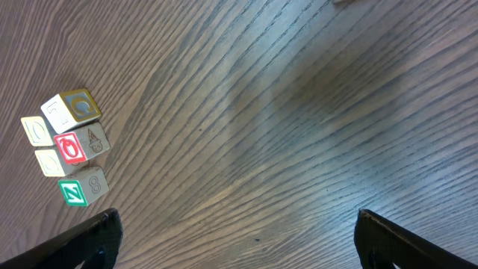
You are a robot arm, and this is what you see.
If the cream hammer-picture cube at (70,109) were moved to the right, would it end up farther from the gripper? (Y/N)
N
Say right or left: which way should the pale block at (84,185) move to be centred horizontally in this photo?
right
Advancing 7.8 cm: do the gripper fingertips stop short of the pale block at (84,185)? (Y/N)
Y
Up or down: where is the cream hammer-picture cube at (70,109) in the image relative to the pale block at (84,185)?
up
